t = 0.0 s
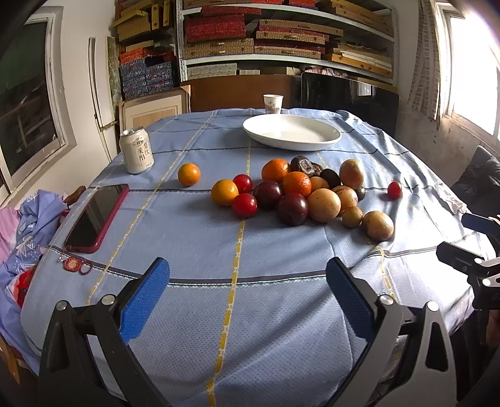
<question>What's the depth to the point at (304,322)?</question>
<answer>Roughly 0.123 meters</answer>
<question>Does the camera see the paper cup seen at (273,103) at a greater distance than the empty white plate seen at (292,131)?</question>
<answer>Yes</answer>
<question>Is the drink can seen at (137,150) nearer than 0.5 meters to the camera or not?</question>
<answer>Yes</answer>
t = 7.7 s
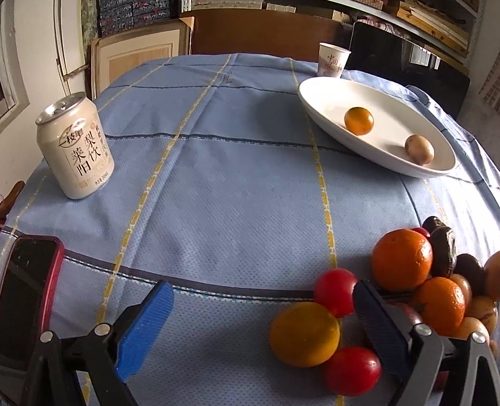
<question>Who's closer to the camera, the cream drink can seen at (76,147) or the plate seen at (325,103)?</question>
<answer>The cream drink can</answer>
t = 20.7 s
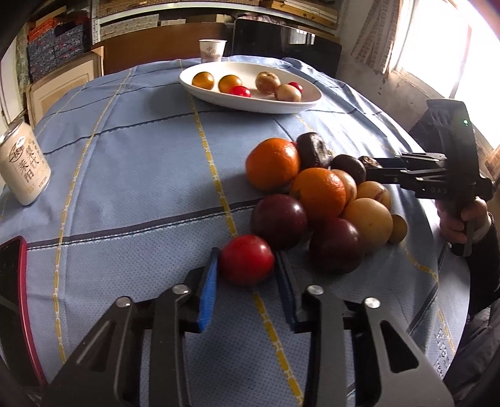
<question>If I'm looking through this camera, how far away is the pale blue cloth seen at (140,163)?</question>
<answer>Roughly 0.173 meters</answer>
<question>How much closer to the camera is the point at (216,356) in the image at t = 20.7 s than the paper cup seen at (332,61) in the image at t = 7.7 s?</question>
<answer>0.316 meters</answer>
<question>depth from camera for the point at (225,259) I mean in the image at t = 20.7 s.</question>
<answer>Roughly 0.106 meters</answer>
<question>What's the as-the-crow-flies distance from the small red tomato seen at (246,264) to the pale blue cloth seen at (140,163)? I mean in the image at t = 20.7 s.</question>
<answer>Roughly 0.150 meters</answer>
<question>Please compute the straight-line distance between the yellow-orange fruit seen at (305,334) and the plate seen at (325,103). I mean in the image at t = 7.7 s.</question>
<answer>Roughly 0.325 meters</answer>
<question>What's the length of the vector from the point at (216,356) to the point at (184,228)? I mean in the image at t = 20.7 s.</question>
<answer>Roughly 0.093 meters</answer>
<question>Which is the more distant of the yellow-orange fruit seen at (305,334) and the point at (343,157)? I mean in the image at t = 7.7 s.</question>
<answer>The point at (343,157)</answer>
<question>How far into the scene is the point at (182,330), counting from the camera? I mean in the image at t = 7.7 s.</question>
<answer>Roughly 0.119 meters</answer>
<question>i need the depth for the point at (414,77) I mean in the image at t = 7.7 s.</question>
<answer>Roughly 1.034 meters</answer>
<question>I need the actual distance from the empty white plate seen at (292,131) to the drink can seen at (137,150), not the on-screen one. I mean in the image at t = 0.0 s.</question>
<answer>Roughly 0.406 meters</answer>
